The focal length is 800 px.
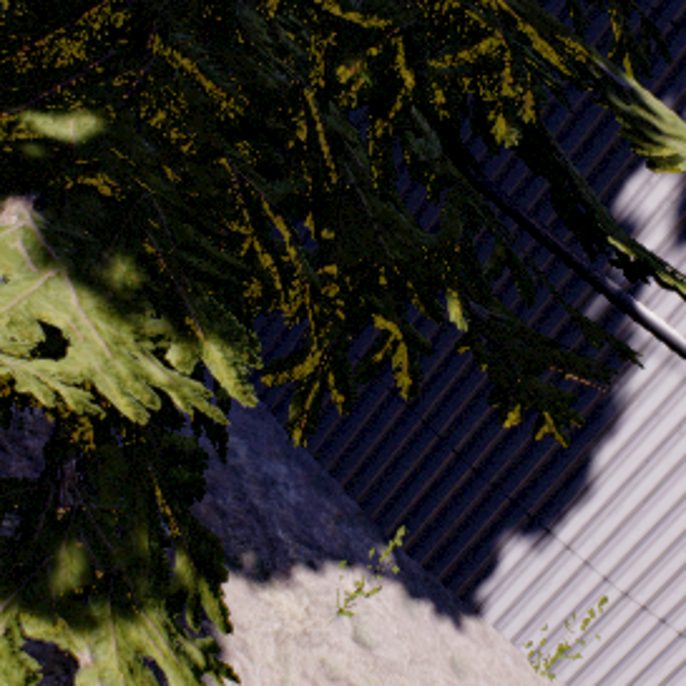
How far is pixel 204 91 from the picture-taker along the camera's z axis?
4.50m

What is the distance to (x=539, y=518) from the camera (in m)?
6.39

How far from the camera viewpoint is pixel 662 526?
6.03 meters

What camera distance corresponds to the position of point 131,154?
12.9 feet

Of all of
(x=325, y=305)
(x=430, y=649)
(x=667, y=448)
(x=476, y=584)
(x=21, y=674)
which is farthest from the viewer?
(x=476, y=584)

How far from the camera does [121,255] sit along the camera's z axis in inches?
135

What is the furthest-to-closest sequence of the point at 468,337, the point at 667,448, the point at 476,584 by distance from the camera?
the point at 476,584 > the point at 667,448 > the point at 468,337

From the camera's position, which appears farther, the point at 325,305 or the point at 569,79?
the point at 569,79

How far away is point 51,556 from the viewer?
4.00 meters

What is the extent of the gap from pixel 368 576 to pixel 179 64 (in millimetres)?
4022

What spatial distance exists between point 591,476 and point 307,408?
2.68 m

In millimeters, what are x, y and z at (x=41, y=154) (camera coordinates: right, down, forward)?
(-1288, -848, 3626)

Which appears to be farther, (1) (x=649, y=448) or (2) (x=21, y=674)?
(1) (x=649, y=448)

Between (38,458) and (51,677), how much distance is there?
1.47 metres

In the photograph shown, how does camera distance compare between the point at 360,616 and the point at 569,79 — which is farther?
the point at 360,616

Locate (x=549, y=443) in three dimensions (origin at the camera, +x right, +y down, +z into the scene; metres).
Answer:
(1.61, 0.74, 6.18)

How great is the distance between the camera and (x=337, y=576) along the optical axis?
6.28 m

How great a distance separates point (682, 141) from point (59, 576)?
3.48 m

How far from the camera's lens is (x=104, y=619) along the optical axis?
157 inches

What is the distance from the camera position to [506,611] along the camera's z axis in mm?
6721

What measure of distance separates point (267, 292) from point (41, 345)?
46.6 inches

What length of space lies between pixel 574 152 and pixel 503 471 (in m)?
2.54

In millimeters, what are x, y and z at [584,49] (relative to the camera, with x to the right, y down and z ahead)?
(1306, -1591, 4031)
